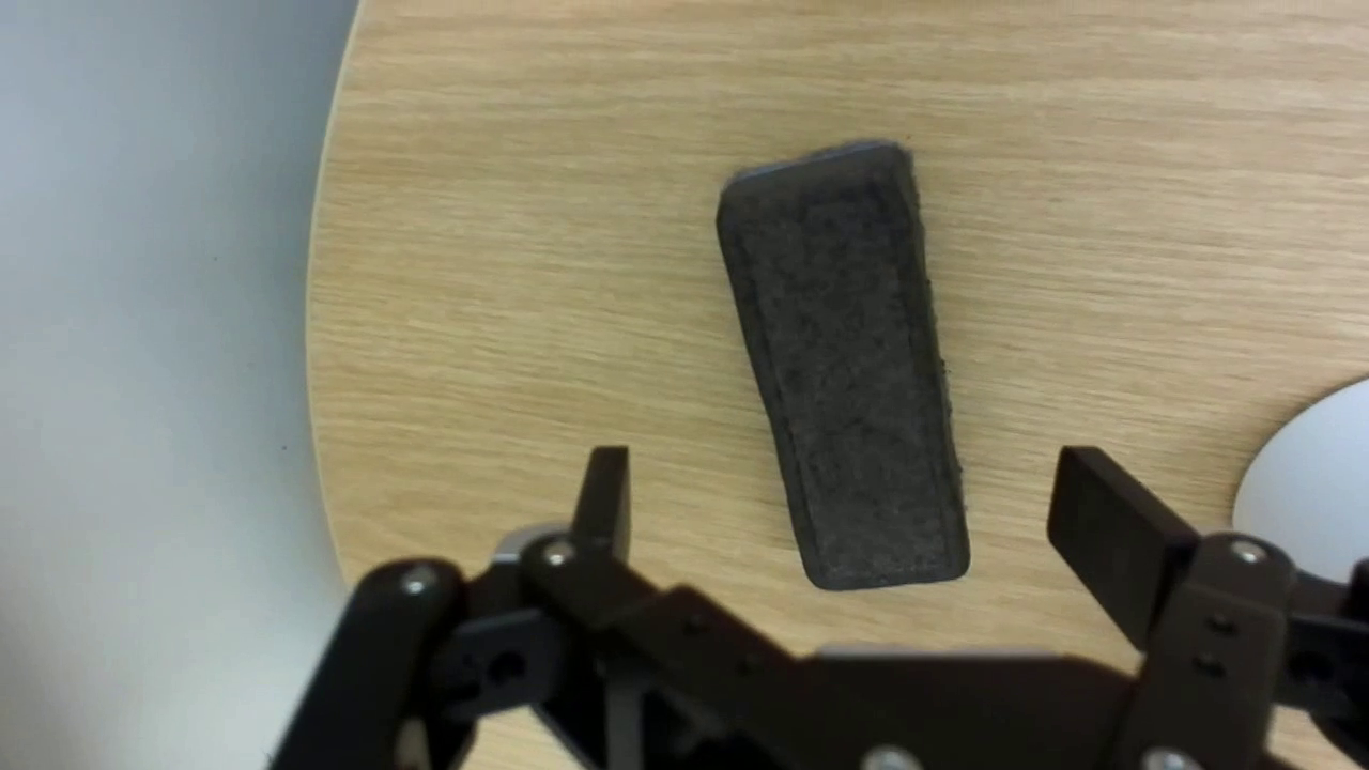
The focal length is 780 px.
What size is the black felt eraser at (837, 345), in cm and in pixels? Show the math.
True span ≈ 13.2 cm
Endpoints: (808, 156), (875, 586)
Span in the image = √((875 − 808)² + (586 − 156)²) = 435 px
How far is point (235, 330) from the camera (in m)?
0.309
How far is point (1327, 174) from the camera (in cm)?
19.0
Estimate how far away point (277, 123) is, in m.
0.288
